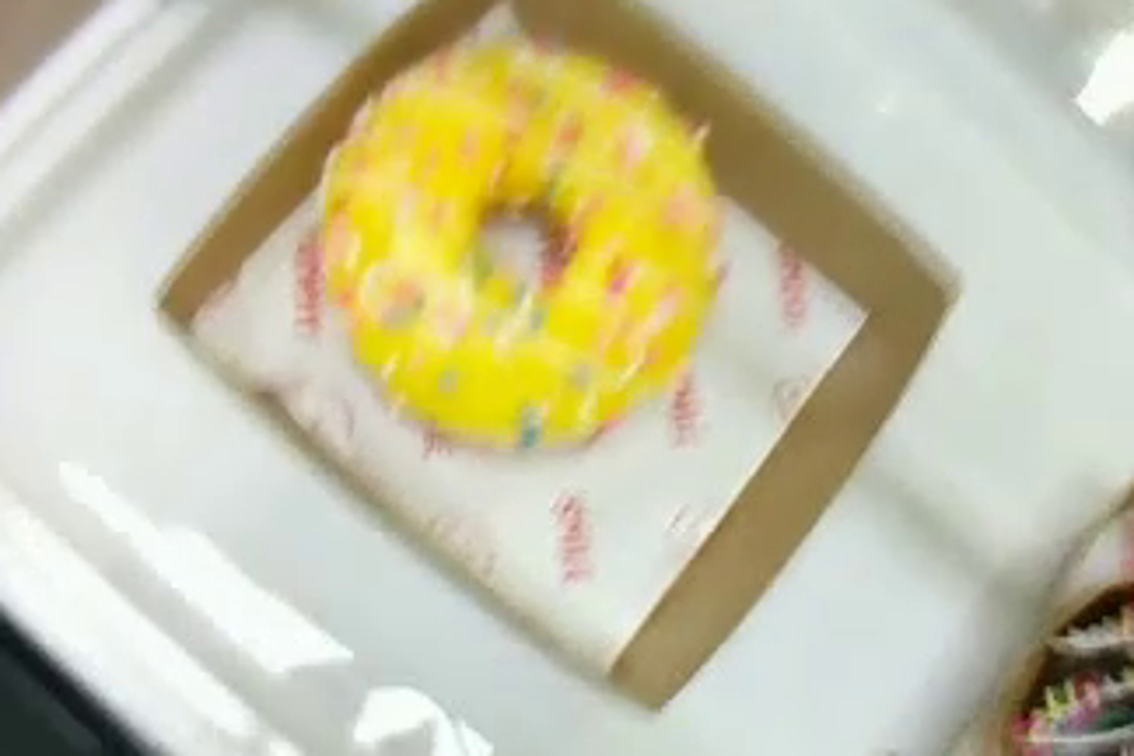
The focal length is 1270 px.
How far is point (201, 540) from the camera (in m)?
0.283
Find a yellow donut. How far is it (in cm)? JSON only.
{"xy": [502, 362], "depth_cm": 27.0}
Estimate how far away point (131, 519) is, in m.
0.280
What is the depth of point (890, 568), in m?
0.317
